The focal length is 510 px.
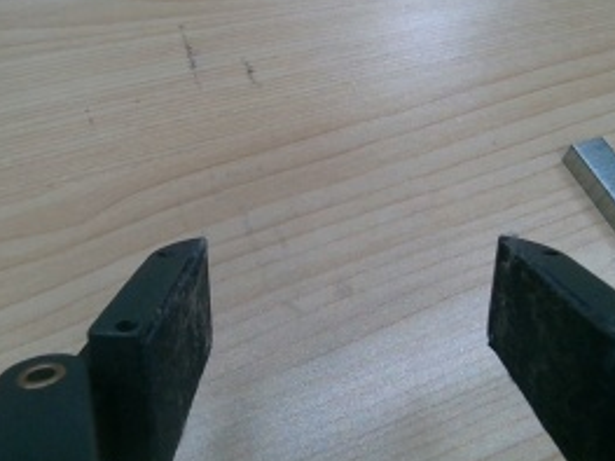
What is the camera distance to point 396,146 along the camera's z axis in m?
0.182

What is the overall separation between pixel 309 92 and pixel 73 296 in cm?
11.2

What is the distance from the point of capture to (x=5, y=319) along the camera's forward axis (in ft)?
0.467

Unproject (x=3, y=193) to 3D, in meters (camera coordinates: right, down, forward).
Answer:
(-0.102, -0.013, 0.167)

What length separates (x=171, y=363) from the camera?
0.252 feet

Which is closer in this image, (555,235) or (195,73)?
(555,235)

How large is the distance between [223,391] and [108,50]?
151 millimetres

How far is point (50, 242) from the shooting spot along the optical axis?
0.515 ft

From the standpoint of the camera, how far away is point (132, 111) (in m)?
0.188

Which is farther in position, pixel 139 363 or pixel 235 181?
pixel 235 181

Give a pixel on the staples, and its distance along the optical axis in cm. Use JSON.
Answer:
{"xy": [613, 188], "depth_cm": 16.4}

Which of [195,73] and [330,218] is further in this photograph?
[195,73]

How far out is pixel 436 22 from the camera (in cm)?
22.1

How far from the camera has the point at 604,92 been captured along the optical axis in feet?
0.653

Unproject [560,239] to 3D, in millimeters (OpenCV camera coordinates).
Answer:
(80, 3, 162)

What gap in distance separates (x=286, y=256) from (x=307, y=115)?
6.1cm

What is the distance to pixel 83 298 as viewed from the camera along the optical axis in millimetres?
147

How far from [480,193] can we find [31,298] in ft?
0.477
